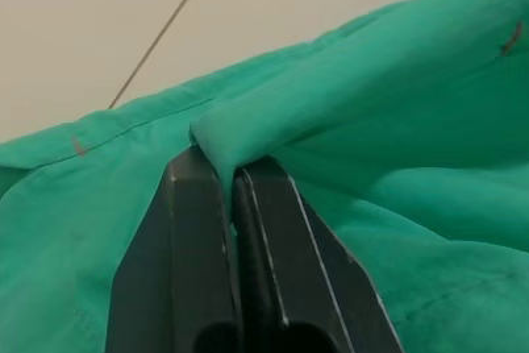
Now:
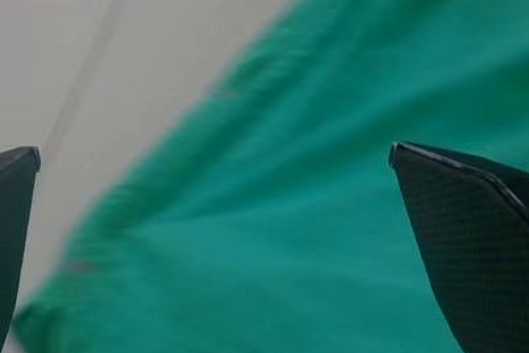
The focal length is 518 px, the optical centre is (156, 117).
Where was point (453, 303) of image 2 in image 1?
on the gripper
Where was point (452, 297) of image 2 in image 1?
on the gripper
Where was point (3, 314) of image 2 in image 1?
on the gripper
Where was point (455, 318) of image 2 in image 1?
on the gripper
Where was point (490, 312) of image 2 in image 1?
on the gripper
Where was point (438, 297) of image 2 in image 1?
on the gripper
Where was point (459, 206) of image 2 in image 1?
on the gripper
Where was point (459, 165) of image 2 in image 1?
on the gripper
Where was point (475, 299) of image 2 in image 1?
on the gripper
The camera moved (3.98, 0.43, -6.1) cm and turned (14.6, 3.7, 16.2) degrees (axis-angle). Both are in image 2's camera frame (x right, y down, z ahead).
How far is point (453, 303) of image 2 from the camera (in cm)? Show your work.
Same point in image 1: it moves with the camera, so can't triangulate
Estimated depth: about 8.3 cm
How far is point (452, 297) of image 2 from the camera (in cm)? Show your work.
Same point in image 1: it moves with the camera, so can't triangulate
Estimated depth: about 8.4 cm
